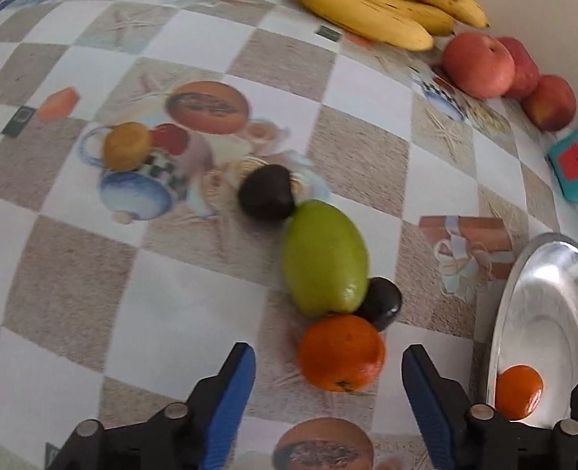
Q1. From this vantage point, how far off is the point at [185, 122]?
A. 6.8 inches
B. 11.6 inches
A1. A

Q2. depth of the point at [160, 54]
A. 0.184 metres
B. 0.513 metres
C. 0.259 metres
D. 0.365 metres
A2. A

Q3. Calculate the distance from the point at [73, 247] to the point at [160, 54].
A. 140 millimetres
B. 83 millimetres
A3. A

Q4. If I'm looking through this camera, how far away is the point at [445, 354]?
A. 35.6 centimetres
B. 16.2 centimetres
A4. B

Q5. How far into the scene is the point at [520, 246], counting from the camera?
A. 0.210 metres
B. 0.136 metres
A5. A

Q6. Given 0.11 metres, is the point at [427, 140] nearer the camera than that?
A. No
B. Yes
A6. A

